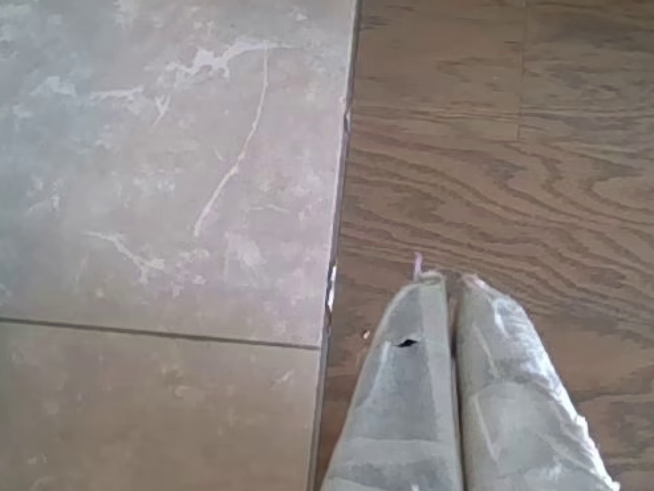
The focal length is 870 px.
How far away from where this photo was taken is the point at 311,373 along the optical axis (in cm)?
61.5

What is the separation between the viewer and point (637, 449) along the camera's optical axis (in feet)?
1.94

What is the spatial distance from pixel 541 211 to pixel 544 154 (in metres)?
0.04

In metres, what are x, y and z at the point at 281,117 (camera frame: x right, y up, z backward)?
(-0.031, 0.094, -0.664)

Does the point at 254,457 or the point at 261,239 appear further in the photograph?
the point at 261,239

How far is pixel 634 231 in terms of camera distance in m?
0.63

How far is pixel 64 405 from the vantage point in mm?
617

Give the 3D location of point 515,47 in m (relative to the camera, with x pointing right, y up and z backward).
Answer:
(0.147, 0.149, -0.669)

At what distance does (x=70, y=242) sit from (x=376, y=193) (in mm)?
229

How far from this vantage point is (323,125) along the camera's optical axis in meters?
0.66

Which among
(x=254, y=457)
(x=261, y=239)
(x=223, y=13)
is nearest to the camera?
(x=254, y=457)

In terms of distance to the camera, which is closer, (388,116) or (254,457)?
(254,457)

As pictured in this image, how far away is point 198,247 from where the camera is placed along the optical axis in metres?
0.64

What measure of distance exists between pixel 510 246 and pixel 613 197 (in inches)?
3.41

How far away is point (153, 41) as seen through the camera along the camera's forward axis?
0.69 meters

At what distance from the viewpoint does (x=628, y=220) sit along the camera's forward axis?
2.073 ft

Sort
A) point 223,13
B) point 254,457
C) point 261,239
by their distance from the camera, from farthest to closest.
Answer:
point 223,13 > point 261,239 > point 254,457

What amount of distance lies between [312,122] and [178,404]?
0.23m

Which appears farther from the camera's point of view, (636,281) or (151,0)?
(151,0)

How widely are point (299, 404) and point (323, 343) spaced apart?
0.156 feet

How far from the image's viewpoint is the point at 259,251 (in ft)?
2.10

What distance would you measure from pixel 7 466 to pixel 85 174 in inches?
8.70

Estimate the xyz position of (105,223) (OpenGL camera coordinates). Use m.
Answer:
(-0.161, 0.014, -0.649)
